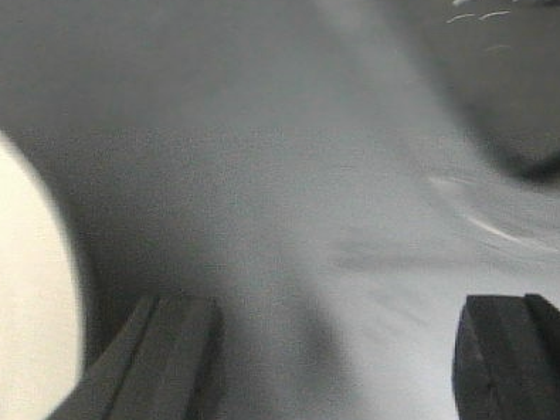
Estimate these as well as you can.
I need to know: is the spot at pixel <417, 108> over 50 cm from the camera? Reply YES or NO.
NO

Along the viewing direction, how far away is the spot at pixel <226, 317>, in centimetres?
About 26.2 cm.

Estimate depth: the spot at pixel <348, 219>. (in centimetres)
25.8 cm, roughly.

